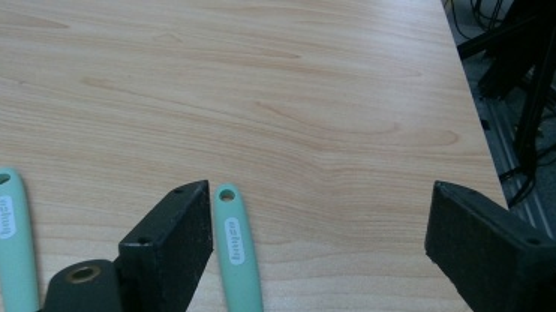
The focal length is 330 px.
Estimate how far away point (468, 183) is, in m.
0.203
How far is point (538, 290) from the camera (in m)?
0.065
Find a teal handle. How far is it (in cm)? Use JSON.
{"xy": [236, 245], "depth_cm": 15.5}
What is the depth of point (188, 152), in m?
0.192
